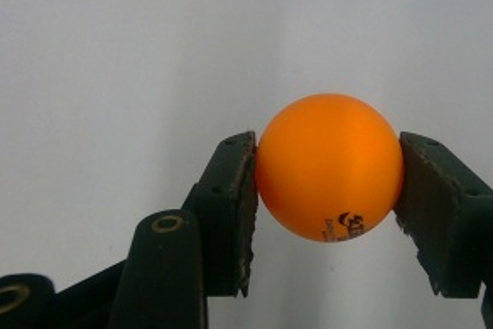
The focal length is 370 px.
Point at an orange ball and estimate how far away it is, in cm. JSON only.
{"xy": [328, 152], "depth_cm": 7.7}
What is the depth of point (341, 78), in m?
0.213
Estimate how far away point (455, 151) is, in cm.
19.1
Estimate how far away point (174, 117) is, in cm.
22.6
